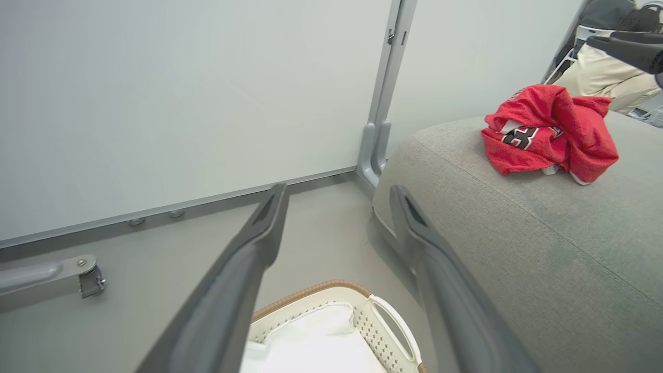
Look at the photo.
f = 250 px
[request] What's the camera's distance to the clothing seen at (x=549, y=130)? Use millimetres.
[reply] 398 millimetres.
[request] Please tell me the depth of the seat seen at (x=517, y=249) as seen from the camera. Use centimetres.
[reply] 38.5 centimetres.
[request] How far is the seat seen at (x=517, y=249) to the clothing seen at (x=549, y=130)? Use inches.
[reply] 7.9 inches.
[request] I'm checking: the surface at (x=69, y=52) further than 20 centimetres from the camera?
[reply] Yes.
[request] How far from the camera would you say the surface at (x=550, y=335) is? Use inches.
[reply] 14.0 inches.
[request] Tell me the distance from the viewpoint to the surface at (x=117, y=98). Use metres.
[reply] 0.468 metres.
